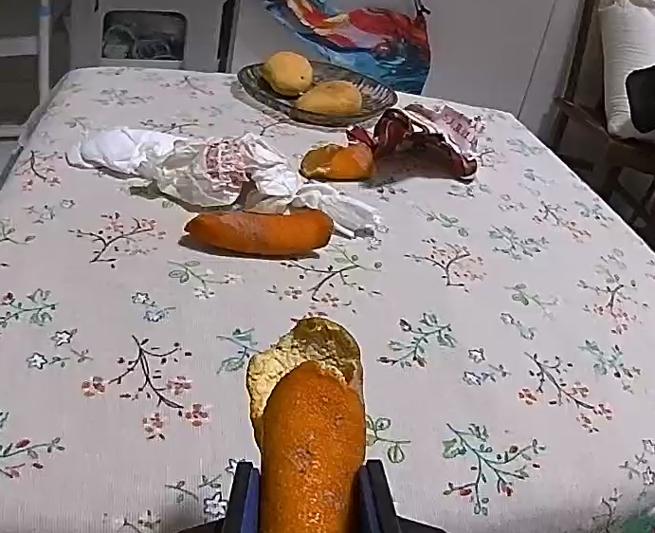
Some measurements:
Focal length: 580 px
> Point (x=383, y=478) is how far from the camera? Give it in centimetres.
approximately 10.7 centimetres
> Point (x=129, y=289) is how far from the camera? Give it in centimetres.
approximately 27.8 centimetres
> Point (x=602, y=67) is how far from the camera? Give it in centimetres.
approximately 139.3 centimetres
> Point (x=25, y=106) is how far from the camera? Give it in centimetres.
approximately 141.9 centimetres
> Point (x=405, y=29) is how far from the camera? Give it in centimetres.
approximately 129.8 centimetres
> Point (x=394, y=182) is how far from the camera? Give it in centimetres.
approximately 44.3 centimetres
